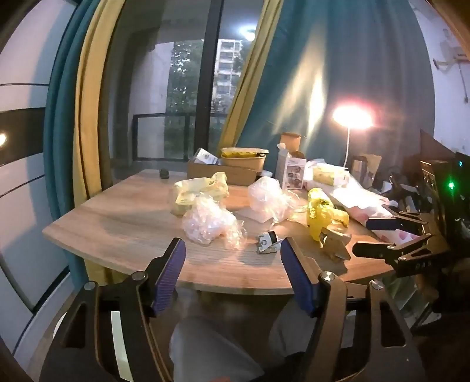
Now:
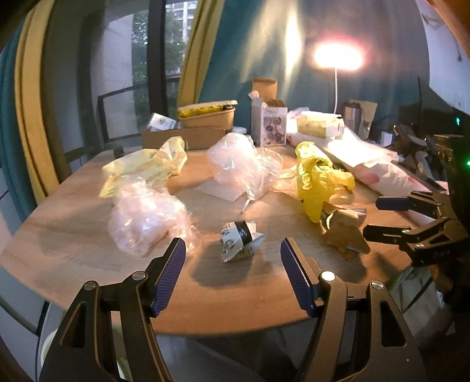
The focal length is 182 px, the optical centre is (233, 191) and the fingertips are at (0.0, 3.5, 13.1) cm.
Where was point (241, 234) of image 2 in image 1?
[271, 237]
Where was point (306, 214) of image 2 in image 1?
[311, 235]
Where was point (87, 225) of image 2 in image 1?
[151, 222]
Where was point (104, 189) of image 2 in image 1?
[177, 198]
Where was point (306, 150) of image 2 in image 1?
[315, 193]
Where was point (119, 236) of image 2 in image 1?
[190, 230]
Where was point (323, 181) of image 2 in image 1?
[323, 214]
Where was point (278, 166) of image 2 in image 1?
[295, 203]
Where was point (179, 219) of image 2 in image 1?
[234, 225]
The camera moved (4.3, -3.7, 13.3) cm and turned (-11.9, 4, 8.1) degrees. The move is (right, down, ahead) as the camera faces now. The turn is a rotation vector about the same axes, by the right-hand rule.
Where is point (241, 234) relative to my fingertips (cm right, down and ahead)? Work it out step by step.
Match in image 1: (271, 237)
Lens distortion: small
With the camera's turn undone = (271, 237) rotated by (11.9, -4, -8.1) degrees = (260, 193)
Shift in y = 193 - 234 = -41 px
Pixels from centre = 193 - 191 = 2 px
Depth = (focal length × move down - pixels from centre × move ahead) / shift = (182 × (-3.7) - 2 × 13.3) / (-41) = (-673.4 - 26.6) / (-41) = -700 / (-41) = 17.1 cm
Right of the camera = (x - centre x) × depth / focal length = (241 - 233) × 17.1 / 182 = 0.8 cm
Down from the camera = (y - centre y) × depth / focal length = (234 - 191) × 17.1 / 182 = 4.0 cm
Offset = (right, down, depth) - fingertips = (0.8, 4.0, 17.1) - (0.0, 3.5, 13.1) = (0.8, 0.5, 4.0) cm
Between the fingers? no
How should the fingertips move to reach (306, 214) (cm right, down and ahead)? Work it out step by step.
Match in image 1: (311, 235)
Lens distortion: too large to triangulate
Estimated depth ≈ 24.0 cm
Right of the camera ≈ 10.4 cm
Down from the camera ≈ 3.2 cm
Offset = (right, down, depth) - fingertips = (10.4, 3.2, 24.0) - (0.0, 3.5, 13.1) = (10.4, -0.3, 10.9) cm
Between the fingers? no
